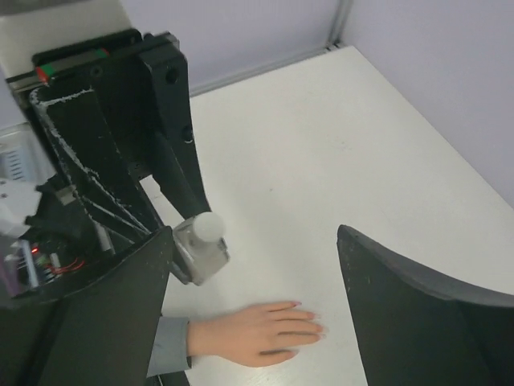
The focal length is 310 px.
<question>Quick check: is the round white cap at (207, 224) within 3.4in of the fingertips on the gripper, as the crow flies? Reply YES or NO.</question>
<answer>YES</answer>
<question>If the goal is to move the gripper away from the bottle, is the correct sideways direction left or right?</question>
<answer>right</answer>
